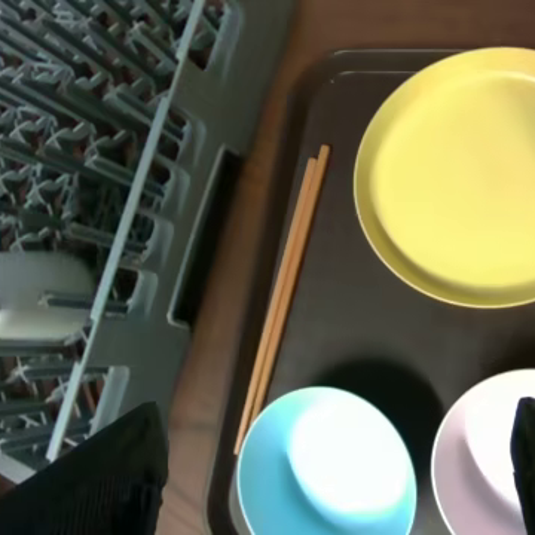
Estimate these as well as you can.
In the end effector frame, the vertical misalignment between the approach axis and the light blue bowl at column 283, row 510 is 8.9in down.
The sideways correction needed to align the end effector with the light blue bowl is 1.3in to the left.
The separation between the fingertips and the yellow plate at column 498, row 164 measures 11.7in.
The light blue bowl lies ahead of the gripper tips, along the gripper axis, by 6.4in.
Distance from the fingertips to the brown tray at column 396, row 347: 10.3in.
